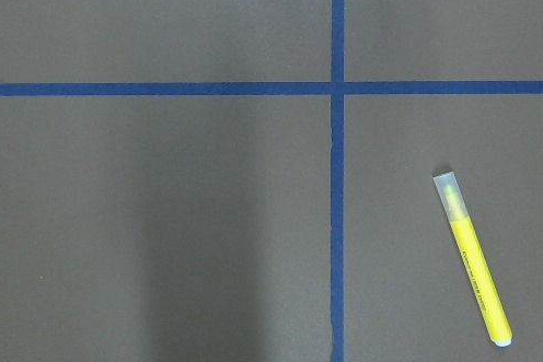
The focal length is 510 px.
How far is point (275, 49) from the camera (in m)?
0.397
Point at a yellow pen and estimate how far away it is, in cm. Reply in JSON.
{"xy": [448, 189], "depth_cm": 38.1}
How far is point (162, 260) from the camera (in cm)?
39.6
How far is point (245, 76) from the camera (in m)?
0.397
